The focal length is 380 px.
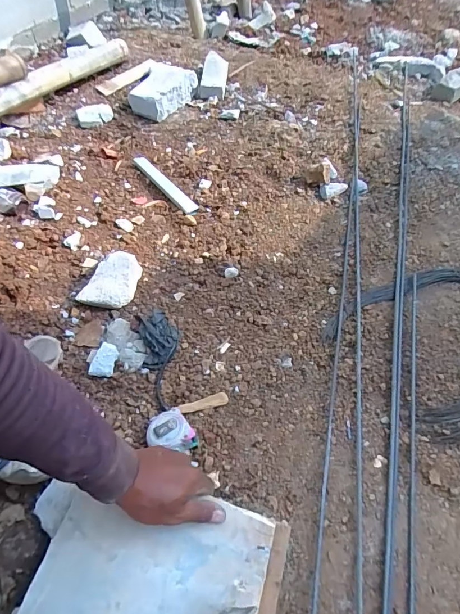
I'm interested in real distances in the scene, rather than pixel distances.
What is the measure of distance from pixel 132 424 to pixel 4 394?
1.080 feet

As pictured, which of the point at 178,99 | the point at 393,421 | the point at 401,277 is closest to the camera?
the point at 393,421

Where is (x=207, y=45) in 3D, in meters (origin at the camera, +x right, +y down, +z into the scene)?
(-0.091, -1.060, 1.458)

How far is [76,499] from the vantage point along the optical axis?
501 mm

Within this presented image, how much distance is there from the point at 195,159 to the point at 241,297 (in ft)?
1.575

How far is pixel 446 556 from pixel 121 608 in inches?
16.18

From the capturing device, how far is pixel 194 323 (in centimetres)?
72.5

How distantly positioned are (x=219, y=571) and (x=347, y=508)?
20.5 cm

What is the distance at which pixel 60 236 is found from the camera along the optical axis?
0.822 meters

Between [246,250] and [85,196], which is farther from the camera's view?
[85,196]

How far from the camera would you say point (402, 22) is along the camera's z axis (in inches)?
58.35

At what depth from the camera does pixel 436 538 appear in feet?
1.755

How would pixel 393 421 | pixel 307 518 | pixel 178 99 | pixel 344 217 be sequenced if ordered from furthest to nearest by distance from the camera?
pixel 178 99 → pixel 344 217 → pixel 393 421 → pixel 307 518

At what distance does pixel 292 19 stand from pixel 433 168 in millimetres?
1086

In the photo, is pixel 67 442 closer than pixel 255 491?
Yes

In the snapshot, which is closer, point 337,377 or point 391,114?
point 337,377

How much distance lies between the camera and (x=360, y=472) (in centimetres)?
57.7

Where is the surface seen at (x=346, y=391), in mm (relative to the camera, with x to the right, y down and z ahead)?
(195, 139, 650)

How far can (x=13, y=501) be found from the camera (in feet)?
1.813

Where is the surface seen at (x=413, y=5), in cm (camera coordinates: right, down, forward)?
(79.7, -131.1, 157.7)

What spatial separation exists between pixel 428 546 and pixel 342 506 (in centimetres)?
11.5

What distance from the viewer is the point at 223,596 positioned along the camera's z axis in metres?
0.433

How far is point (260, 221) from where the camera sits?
86.7 cm
